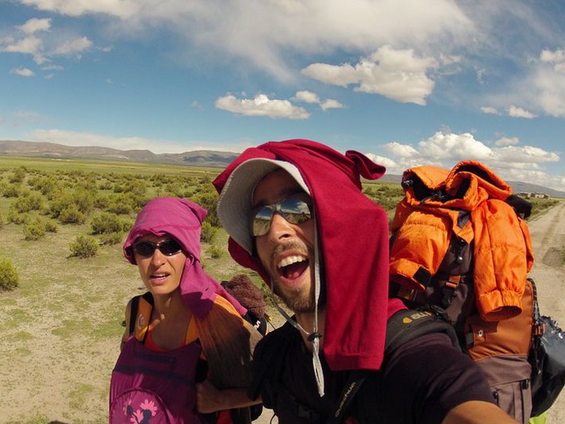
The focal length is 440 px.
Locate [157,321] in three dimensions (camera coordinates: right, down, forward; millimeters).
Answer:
(-749, 650, 2599)

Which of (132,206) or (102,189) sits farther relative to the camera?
(102,189)

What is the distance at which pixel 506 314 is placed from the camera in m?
2.06

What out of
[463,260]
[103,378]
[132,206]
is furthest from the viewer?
[132,206]

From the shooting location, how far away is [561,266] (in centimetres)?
1448

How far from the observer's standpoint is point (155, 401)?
6.85 ft

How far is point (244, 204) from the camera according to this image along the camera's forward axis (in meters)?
1.84

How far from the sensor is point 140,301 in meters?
2.67

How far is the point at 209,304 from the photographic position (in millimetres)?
2485

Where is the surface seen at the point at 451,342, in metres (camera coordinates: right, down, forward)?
(0.52, 0.41, 1.48)

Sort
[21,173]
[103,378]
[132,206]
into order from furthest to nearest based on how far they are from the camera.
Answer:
[21,173] → [132,206] → [103,378]

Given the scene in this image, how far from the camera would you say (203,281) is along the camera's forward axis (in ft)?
8.63

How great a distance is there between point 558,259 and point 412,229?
52.3ft

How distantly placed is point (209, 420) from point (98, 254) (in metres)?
9.59

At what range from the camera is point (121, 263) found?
1042cm

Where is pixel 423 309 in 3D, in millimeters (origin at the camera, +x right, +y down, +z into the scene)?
(499, 347, 1673)

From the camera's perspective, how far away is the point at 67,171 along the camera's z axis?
51851mm

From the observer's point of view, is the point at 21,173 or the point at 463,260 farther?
the point at 21,173

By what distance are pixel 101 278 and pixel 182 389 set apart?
801 cm

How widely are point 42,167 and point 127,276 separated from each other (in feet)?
211

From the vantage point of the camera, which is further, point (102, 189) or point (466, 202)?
point (102, 189)

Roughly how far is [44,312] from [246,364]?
21.0ft

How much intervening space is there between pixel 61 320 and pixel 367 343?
7.16m
